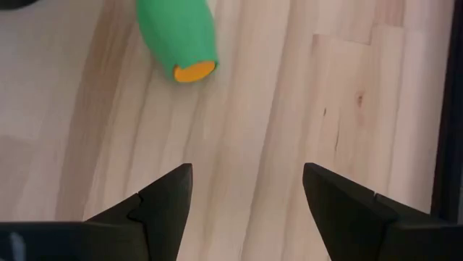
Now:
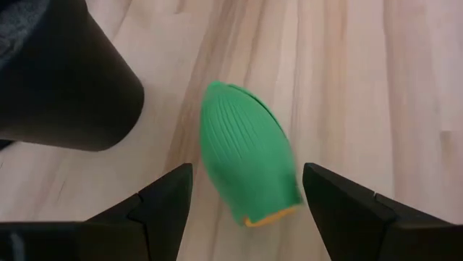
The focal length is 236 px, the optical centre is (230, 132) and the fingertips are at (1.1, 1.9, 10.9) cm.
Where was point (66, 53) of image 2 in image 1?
out of view
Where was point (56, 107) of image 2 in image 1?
out of view
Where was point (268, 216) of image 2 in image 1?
[193, 65]
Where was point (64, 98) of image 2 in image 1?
out of view
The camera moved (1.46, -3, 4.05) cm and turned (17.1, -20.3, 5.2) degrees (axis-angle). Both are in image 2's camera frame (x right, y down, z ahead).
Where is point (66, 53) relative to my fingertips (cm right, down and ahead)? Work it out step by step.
In image 1: out of view, so can't triangulate
Depth by eye ~ 13.0 cm
Right of the camera = (x - centre x) * depth / focal length = (66 - 230) * 13.0 / 236 = -9.0 cm
Down from the camera = (y - centre y) * depth / focal length = (53 - 132) * 13.0 / 236 = -4.4 cm
Offset = (right, down, depth) - fingertips = (-9.0, -4.4, 13.0) - (1.1, 1.9, 10.9) = (-10.1, -6.3, 2.1) cm
Would the fingertips close on that exact spot? no
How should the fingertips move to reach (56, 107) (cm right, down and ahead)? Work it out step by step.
In image 1: out of view, so can't triangulate
Depth by eye ~ 13.3 cm
Right of the camera = (x - centre x) * depth / focal length = (56 - 230) * 13.3 / 236 = -9.8 cm
Down from the camera = (y - centre y) * depth / focal length = (107 - 132) * 13.3 / 236 = -1.4 cm
Offset = (right, down, depth) - fingertips = (-9.8, -1.4, 13.3) - (1.1, 1.9, 10.9) = (-10.9, -3.3, 2.4) cm
Would the fingertips close on that exact spot? no
